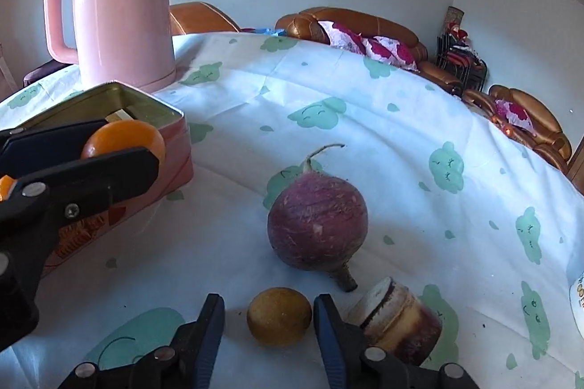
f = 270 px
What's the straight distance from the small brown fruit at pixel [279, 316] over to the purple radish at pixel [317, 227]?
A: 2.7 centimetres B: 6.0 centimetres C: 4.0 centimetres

C

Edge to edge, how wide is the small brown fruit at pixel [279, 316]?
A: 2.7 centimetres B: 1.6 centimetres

A

